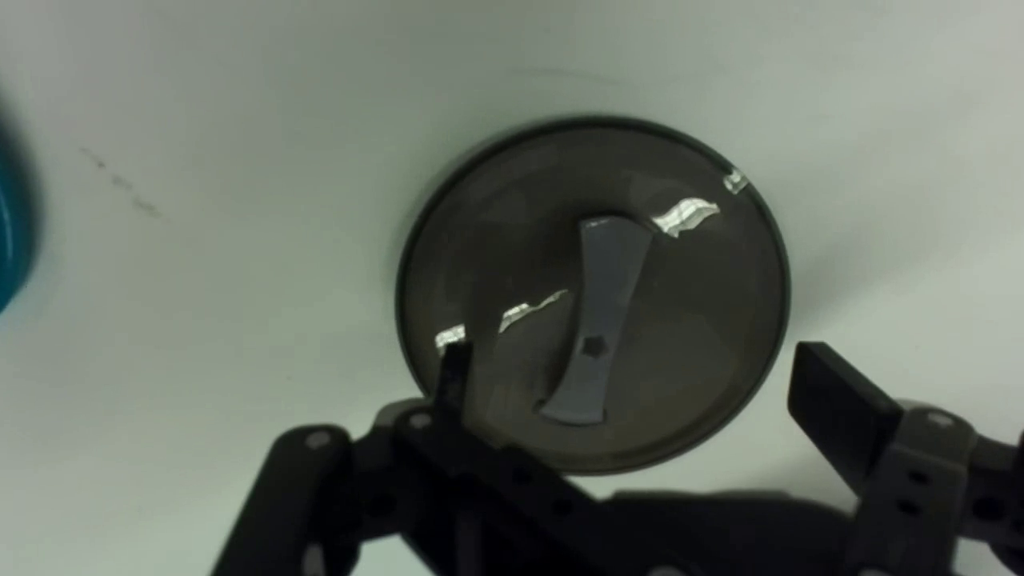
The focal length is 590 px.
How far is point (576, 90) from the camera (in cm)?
15.1
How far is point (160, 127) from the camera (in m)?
0.156
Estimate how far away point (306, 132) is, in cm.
15.6
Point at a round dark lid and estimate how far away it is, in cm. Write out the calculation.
Position in the image: (595, 258)
Edge pixels: (420, 221), (771, 363)
Size in the image = √((771 − 420)² + (363 − 221)²) = 379 px
Physical size ≈ 11.2 cm
Depth = focal length × physical size ÷ size in the image = 590 × 11.2 ÷ 379 = 17.4 cm
